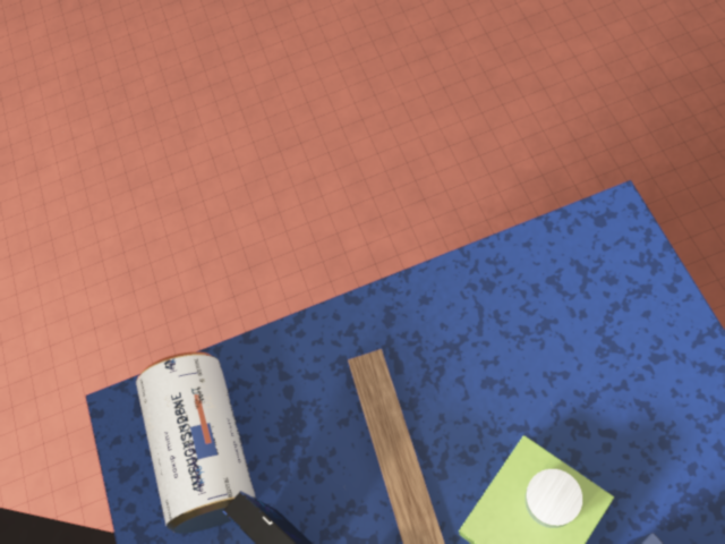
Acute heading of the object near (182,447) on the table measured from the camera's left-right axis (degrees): 71°
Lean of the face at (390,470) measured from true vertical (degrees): 90°
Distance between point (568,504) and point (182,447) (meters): 0.271 m
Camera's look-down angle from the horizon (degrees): 65°
